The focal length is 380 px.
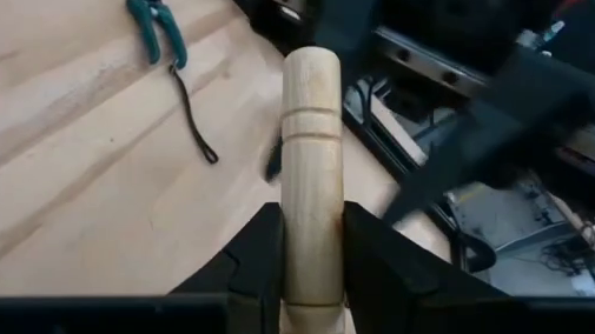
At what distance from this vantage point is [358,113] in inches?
25.33

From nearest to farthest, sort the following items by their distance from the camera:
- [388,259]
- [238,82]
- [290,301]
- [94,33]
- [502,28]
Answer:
[388,259], [290,301], [502,28], [94,33], [238,82]

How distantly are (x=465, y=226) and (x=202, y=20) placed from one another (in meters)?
0.584

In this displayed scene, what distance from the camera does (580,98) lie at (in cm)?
12.0

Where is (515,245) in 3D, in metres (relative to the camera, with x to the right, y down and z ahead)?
(1.577, 0.567, 2.899)

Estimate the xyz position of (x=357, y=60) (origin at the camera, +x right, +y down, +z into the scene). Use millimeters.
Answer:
(23, -42, 151)

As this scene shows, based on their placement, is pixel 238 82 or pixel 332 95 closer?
pixel 332 95

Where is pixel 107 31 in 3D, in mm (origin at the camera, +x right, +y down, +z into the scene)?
(-192, -137, 367)

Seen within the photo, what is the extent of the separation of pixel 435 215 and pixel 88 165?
58.3 centimetres

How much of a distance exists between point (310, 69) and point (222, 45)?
0.424 m

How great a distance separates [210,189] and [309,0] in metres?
0.263

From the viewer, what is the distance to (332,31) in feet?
0.455

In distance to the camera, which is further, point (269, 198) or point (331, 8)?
point (269, 198)

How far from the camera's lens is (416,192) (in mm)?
121

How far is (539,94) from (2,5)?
386 mm

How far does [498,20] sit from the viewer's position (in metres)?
0.137

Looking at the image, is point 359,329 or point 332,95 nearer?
point 359,329

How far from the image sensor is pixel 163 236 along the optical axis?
1.028ft

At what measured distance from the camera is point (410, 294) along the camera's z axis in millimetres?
61

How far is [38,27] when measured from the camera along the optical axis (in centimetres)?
31.3

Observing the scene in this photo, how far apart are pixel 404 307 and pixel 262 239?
31 mm

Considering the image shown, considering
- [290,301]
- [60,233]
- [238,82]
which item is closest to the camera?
[290,301]

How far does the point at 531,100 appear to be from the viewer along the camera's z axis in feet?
0.400
